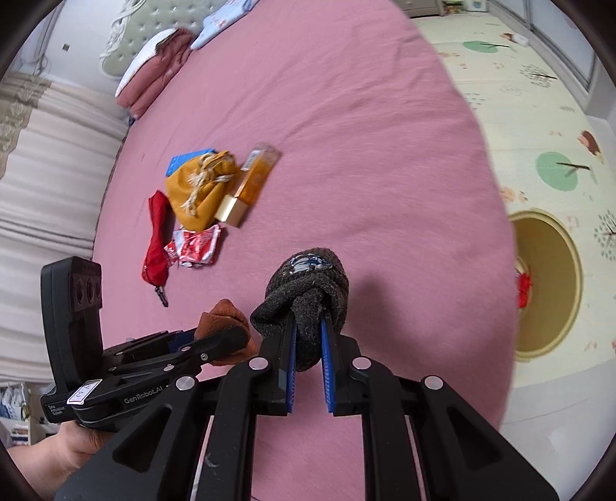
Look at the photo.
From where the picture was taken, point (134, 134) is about 110 cm away.
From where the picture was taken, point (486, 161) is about 18 cm away.
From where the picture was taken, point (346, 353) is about 8 cm away.
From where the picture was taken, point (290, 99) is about 31 cm away.
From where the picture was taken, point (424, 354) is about 17 cm away.
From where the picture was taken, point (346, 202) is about 24 cm away.
